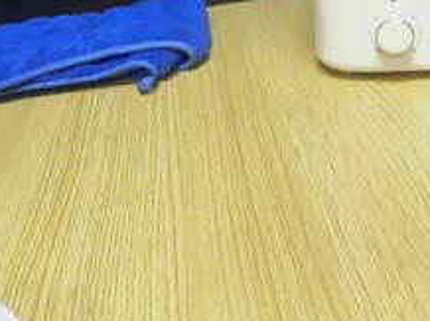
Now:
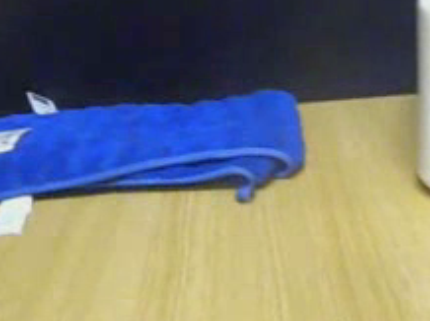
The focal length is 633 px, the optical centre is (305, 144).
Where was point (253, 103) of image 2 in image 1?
[160, 4]
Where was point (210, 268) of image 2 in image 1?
[107, 156]
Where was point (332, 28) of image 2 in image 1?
out of view
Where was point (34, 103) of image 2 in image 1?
out of view
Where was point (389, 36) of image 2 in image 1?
out of view
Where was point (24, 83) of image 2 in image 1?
out of view
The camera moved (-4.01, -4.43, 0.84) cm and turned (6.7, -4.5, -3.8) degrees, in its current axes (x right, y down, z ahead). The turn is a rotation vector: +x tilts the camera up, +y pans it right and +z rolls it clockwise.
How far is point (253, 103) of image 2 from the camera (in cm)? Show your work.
In image 1: (160, 4)
Lens distortion: too large to triangulate
Depth ≈ 67.3 cm
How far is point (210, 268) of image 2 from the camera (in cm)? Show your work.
In image 1: (107, 156)
Lens distortion: too large to triangulate
Depth ≈ 41.5 cm
